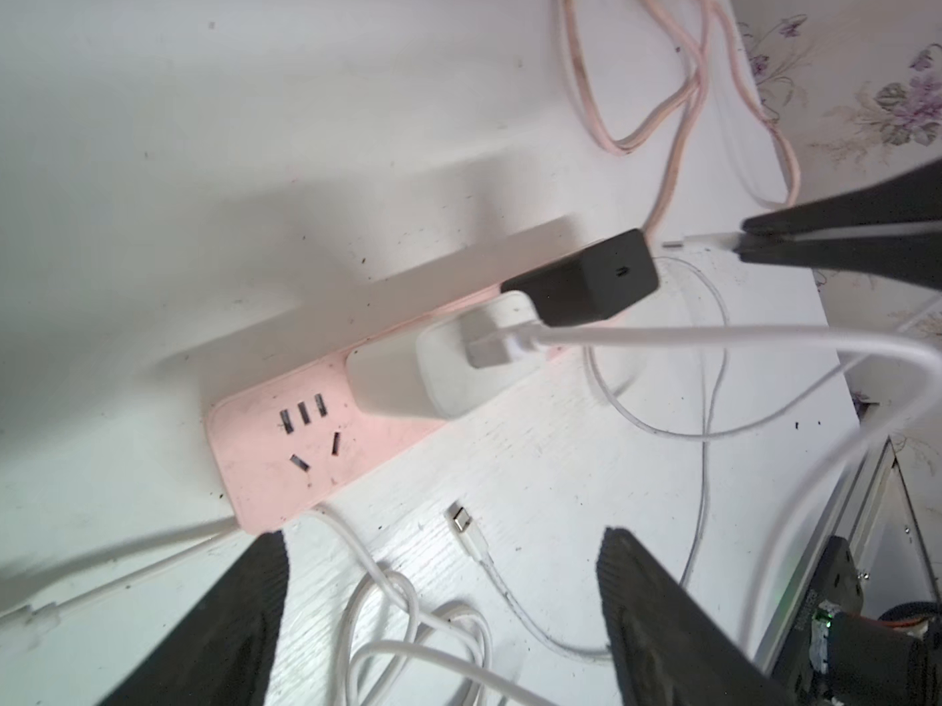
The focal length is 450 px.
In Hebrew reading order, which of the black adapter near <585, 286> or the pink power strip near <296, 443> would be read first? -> the black adapter
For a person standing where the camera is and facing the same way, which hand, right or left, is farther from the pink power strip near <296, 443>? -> right
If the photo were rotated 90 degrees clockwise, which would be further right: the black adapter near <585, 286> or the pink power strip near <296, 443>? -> the black adapter
